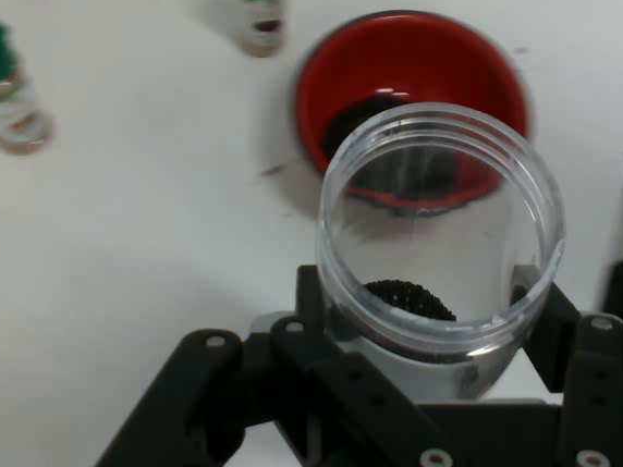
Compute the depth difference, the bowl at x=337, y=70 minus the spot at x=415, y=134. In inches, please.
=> 10.4 inches
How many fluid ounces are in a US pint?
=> There are 16 US fluid ounces in a US pint.
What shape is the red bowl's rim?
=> The red bowl's rim is round.
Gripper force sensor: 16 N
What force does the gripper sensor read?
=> The gripper force sensor reads 16 N.
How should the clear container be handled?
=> Hold it gently but securely, and tilt it only when you want to pour out its dark contents.
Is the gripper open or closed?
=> Partly open, closed around a clear container
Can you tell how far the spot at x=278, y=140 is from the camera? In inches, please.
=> 18.7 inches
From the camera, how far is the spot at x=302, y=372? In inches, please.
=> 5.0 inches
